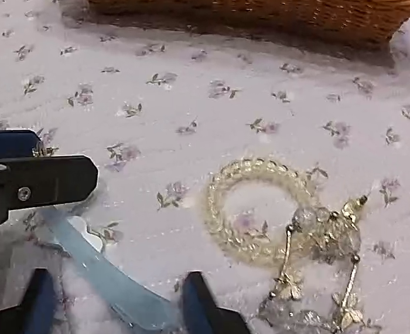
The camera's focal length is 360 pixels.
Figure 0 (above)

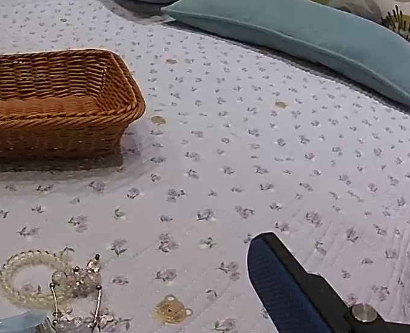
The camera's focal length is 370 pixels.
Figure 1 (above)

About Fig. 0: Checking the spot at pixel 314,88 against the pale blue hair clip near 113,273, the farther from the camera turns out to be the spot at pixel 314,88.
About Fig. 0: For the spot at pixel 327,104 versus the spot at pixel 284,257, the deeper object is the spot at pixel 327,104.
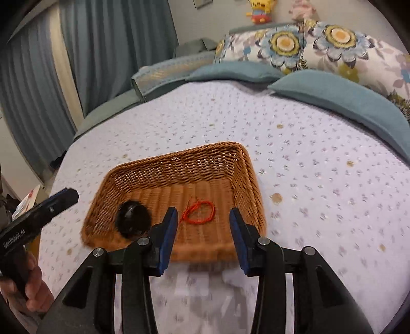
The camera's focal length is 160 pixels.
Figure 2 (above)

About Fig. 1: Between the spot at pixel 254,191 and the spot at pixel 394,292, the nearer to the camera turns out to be the spot at pixel 394,292.
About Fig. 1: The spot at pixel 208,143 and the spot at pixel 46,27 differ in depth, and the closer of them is the spot at pixel 208,143.
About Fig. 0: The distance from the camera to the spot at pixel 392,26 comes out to 8.2 in.
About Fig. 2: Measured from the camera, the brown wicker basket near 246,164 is 8.8 in away.
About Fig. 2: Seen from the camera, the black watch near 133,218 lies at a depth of 8.5 in.
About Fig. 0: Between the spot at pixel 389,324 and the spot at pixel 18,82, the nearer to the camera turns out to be the spot at pixel 389,324.
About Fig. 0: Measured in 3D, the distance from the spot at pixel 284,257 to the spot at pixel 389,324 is 2.1 in.
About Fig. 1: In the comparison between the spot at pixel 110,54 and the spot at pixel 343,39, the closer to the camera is the spot at pixel 110,54.
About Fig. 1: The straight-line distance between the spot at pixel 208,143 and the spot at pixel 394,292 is 10.3 in.
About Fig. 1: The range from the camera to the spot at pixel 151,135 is 16.7 in.
